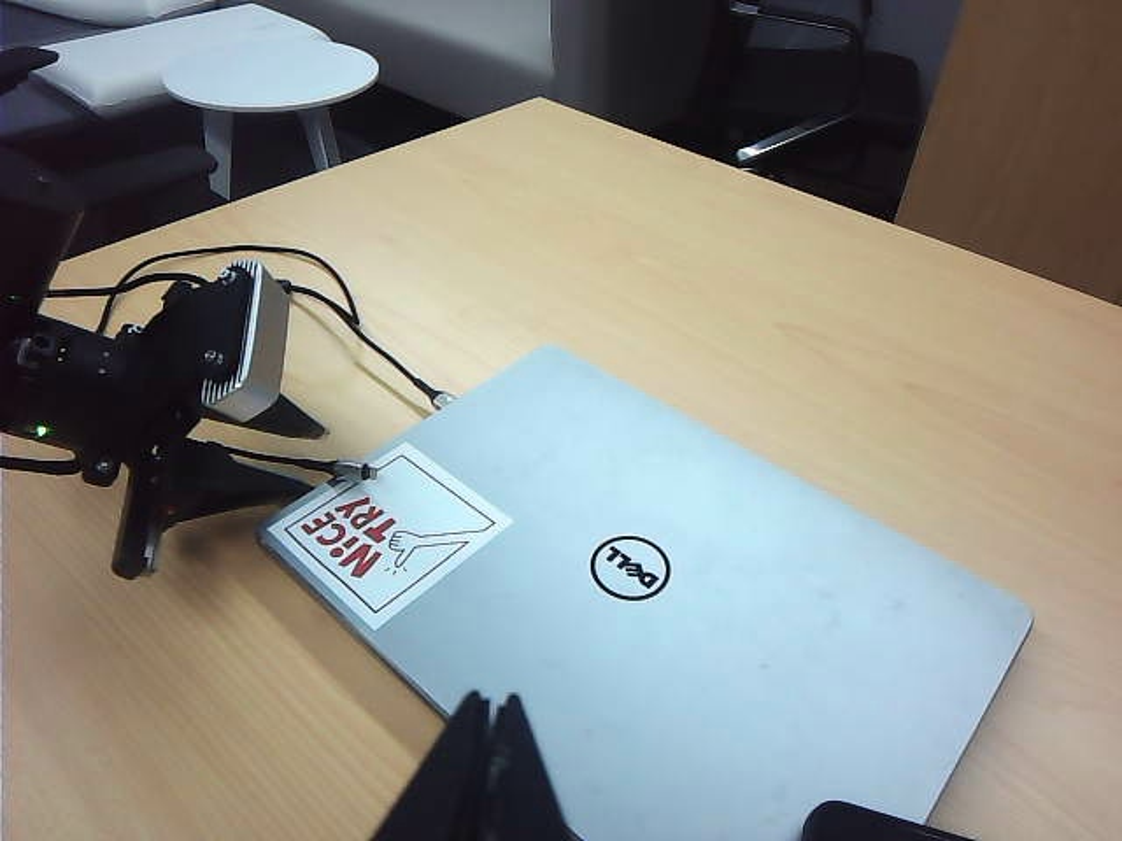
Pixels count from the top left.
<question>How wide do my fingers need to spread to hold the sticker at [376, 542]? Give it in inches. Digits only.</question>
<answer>3.6</answer>
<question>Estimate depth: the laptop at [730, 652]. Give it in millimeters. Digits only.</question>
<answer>366</answer>
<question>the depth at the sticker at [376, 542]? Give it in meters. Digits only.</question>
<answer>0.409</answer>
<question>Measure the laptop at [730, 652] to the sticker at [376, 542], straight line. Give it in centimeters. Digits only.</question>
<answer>18.3</answer>
